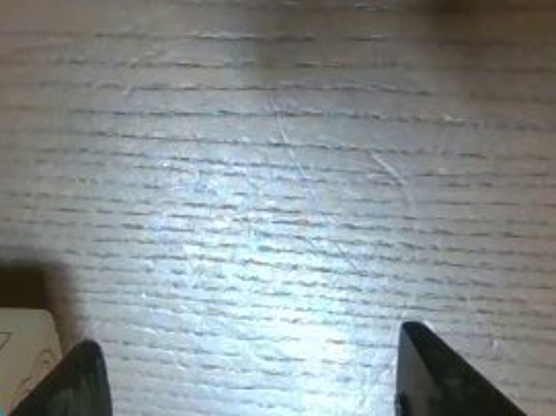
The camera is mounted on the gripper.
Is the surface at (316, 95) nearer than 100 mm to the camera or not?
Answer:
no
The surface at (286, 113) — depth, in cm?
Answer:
13.8 cm
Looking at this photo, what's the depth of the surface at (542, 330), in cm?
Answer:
15.4 cm
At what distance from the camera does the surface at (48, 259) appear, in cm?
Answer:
16.2 cm
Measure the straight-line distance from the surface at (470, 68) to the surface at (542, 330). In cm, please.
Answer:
6.3 cm
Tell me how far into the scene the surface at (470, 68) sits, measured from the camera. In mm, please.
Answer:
130 mm
